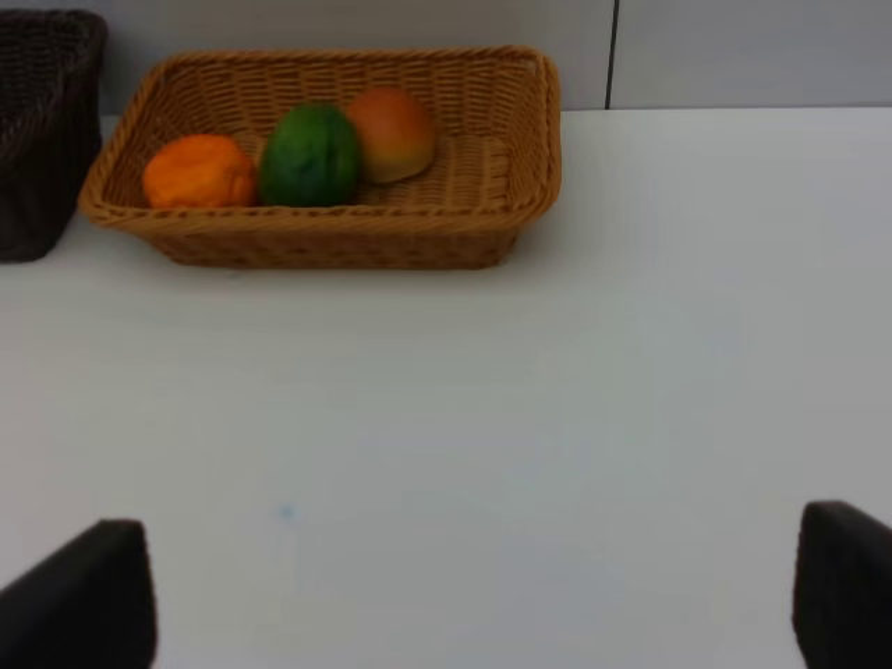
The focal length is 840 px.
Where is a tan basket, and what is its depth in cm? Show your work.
Location: (335, 239)
Opposite edges: (98, 158), (560, 158)
Size in pixels = 560 - 98 = 462 px
Real size ≈ 28.9 cm
Depth = focal length * real size / size in pixels = 840 * 28.9 / 462 = 52.5 cm
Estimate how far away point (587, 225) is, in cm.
56.5
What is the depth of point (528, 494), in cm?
42.7
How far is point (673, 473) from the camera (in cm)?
43.0
